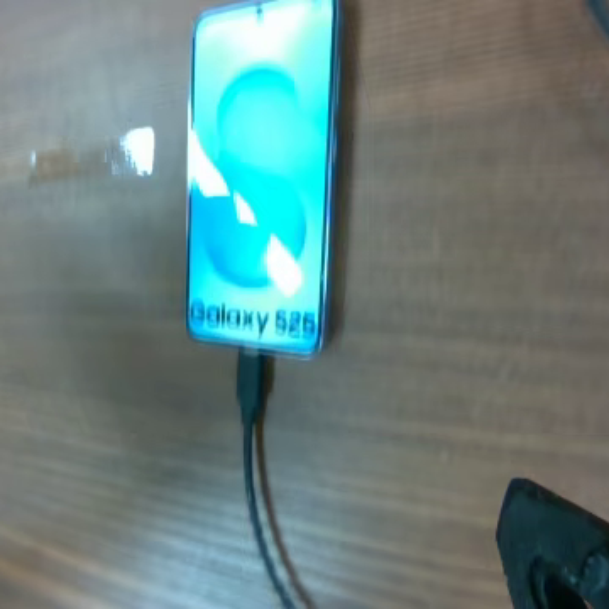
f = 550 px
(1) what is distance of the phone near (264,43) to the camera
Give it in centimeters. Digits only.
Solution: 22.9
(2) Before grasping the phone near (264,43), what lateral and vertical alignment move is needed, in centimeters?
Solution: right: 1.1, then up: 7.5
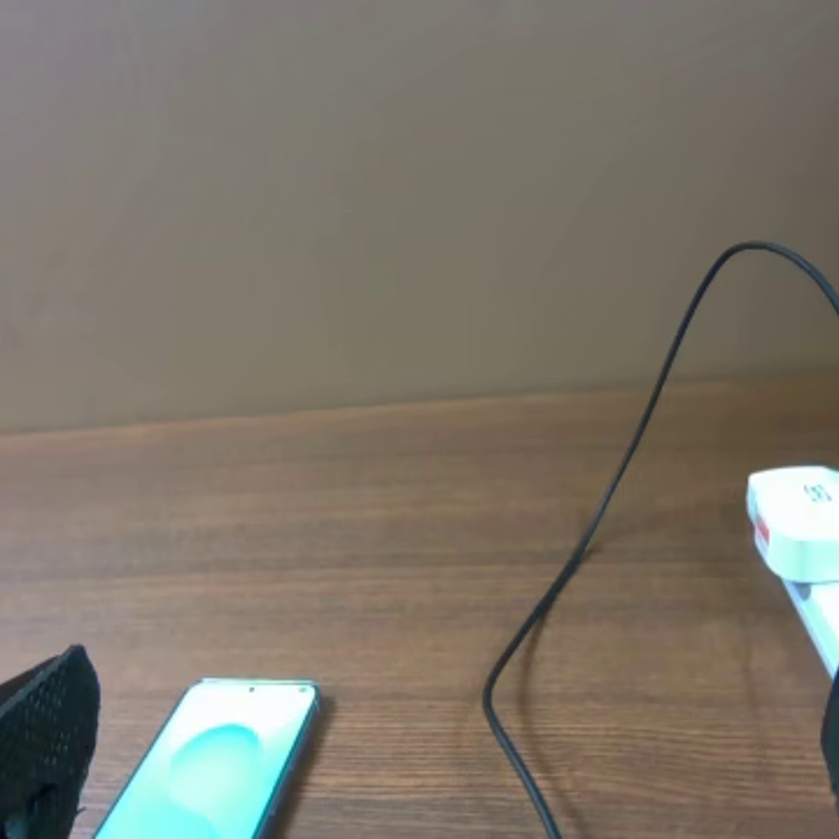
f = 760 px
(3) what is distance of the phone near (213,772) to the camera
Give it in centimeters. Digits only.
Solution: 30.9
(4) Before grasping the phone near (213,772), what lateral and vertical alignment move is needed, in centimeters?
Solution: left: 10.3, then down: 19.1
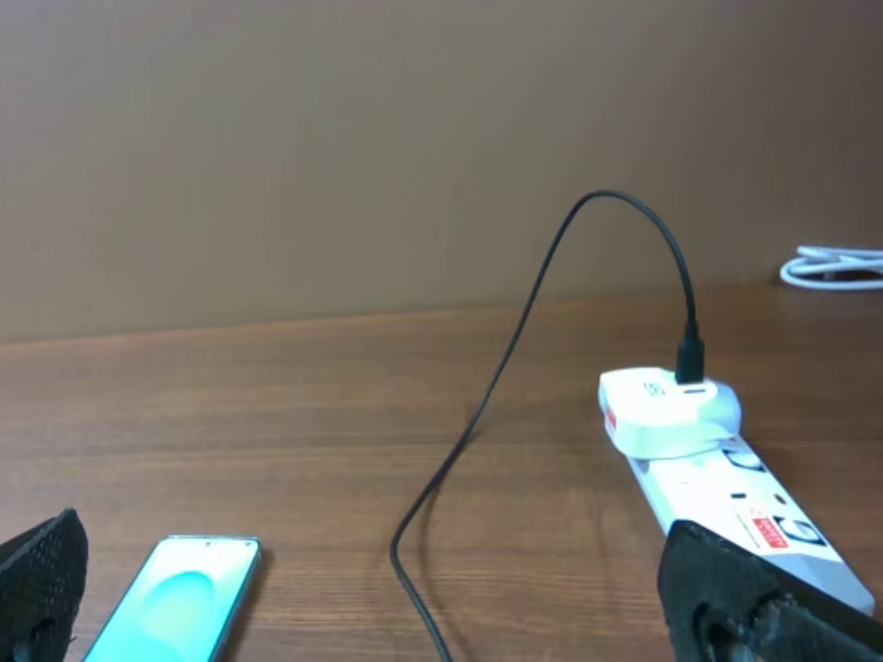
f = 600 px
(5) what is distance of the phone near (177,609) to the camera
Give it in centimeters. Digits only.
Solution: 30.9
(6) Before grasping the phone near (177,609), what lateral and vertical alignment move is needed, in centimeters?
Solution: left: 10.3, then down: 19.0
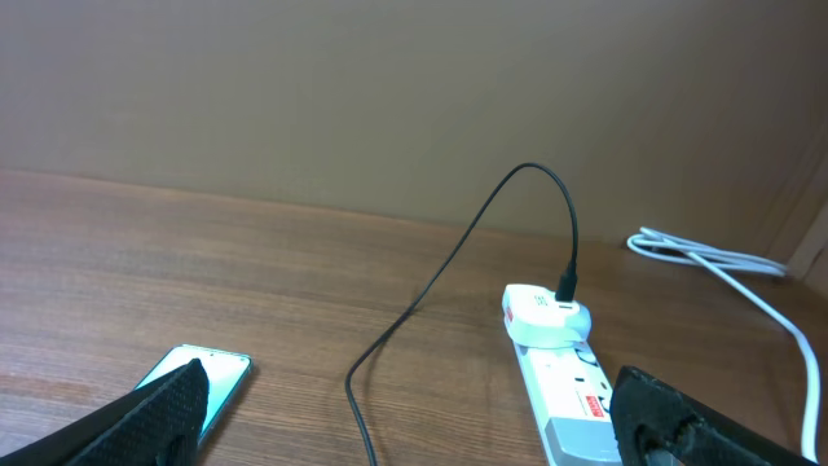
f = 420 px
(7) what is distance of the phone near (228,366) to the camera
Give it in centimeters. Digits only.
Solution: 32.3
